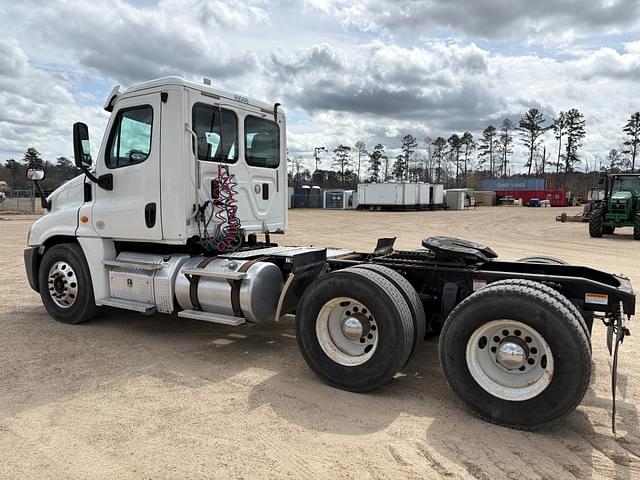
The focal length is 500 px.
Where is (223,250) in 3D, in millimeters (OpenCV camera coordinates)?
(-1171, 127, 6125)

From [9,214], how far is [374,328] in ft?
112

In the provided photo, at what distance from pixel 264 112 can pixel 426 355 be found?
3720 millimetres

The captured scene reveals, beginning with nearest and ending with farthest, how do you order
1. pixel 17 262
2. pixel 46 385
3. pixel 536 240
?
pixel 46 385, pixel 17 262, pixel 536 240

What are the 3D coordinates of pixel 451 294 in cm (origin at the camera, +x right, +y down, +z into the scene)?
(122, 50, 467)

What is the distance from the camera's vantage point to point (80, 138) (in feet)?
19.2

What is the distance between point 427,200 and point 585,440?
47.0 meters

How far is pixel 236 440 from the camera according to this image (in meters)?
3.61

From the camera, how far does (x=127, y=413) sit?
4035 millimetres

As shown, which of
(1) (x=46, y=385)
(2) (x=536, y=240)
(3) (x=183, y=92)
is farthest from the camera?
(2) (x=536, y=240)

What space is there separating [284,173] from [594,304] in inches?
173

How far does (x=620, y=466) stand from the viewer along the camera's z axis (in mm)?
3287

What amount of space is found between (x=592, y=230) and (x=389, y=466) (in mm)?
20069

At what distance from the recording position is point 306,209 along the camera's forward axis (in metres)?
52.0

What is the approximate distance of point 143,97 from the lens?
19.1 ft

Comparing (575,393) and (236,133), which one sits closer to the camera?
(575,393)

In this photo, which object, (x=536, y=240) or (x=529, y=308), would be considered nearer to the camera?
(x=529, y=308)

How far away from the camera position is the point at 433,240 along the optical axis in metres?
5.07

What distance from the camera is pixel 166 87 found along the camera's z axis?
5645 mm

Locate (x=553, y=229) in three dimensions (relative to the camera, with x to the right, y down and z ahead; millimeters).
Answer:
(11734, -528, 25359)

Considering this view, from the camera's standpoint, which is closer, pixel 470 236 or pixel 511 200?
pixel 470 236

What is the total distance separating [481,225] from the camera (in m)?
28.9

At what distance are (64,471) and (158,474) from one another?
0.61 m
